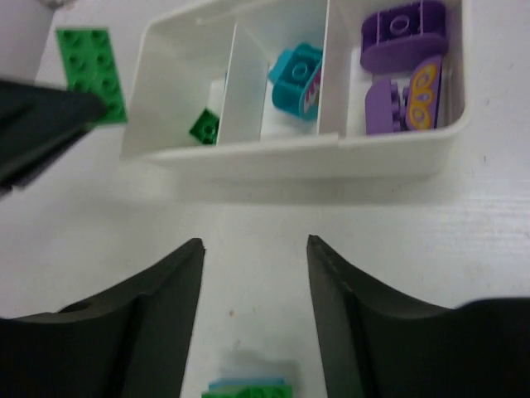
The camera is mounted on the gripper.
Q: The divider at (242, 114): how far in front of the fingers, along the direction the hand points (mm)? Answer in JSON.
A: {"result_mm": 167}
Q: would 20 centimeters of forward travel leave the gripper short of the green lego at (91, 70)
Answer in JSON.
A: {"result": false}
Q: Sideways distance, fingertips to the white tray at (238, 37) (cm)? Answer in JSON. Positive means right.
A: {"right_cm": -1.9}
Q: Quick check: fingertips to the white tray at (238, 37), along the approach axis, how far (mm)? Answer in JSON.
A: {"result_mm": 213}
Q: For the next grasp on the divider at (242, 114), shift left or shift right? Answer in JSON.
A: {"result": "left"}
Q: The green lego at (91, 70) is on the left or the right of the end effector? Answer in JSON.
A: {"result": "left"}
